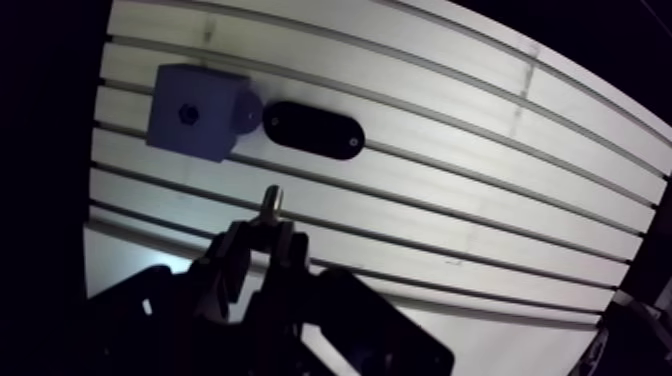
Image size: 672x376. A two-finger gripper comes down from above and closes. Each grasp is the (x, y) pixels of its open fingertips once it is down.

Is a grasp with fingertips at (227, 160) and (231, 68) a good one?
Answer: Yes

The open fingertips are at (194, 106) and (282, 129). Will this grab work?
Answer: No

